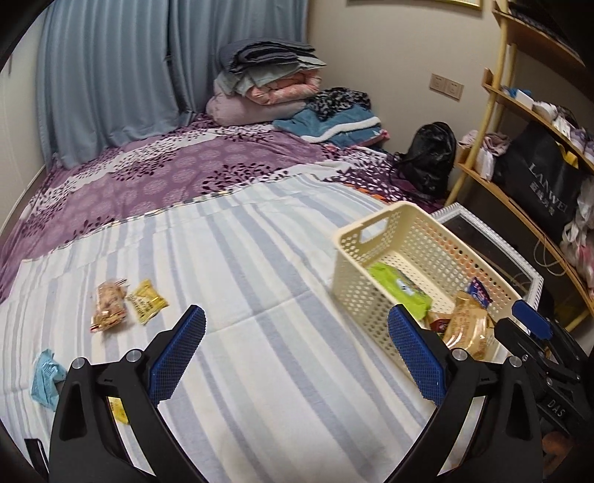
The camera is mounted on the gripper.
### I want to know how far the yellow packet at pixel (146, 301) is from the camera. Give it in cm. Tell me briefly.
Around 28.7cm.

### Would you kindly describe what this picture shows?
Black robot grippers with blue pads reach over a bed with a striped sheet, where small snack packets and a plastic basket lie, with folded bedding and wooden shelves behind.

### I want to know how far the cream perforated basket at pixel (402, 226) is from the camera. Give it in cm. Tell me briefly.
37.5cm, roughly.

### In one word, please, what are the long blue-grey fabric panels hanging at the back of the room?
Curtains

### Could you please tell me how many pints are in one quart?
Two pints

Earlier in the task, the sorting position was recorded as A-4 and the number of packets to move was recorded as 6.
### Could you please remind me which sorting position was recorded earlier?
The sorting position recorded earlier was A-4.

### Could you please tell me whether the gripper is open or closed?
It is open

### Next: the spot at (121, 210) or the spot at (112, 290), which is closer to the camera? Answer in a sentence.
Pretty sure it's the spot at (112, 290).

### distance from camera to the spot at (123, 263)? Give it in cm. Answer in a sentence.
I'd say 36.2cm.

